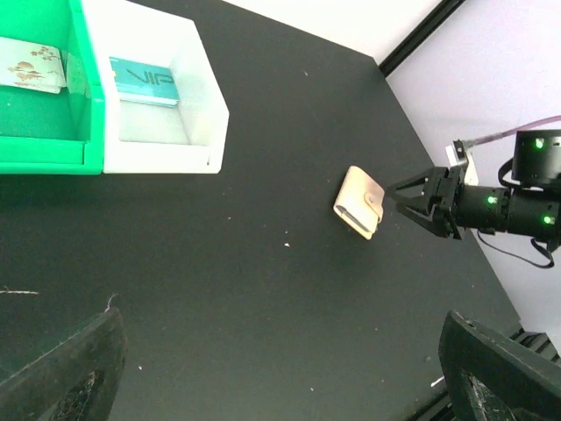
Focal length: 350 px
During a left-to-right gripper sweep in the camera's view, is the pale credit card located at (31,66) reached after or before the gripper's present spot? before
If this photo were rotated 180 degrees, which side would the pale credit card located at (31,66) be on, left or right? right
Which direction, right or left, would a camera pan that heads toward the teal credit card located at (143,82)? left
